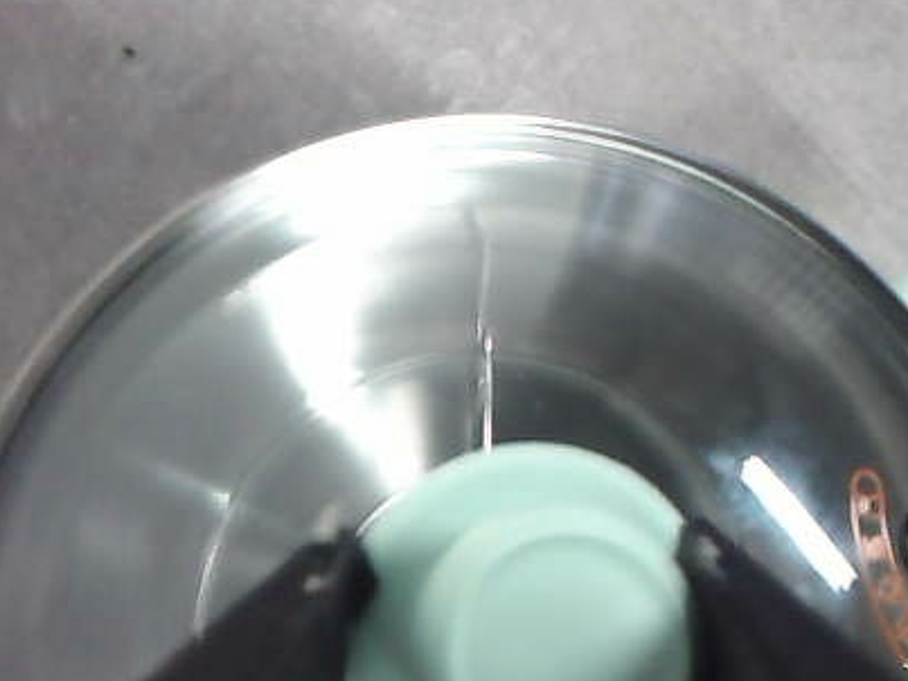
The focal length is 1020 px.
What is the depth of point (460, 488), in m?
0.115
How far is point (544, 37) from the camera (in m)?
0.329
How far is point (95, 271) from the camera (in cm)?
29.4
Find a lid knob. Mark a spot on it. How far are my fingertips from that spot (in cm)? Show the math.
Where the fingertips would meet: pixel (525, 558), depth ≈ 12.3 cm
Lid knob: pixel (535, 623), depth ≈ 10.5 cm
Forward = object depth - fingertip depth = 10.5 - 12.3 = -1.8 cm
Right of the fingertips ≈ 0.1 cm
Down from the fingertips ≈ 0.2 cm
Total distance = √(forward² + right² + down²) = √((-1.8)² + 0.1² + 0.2²) = 1.8 cm
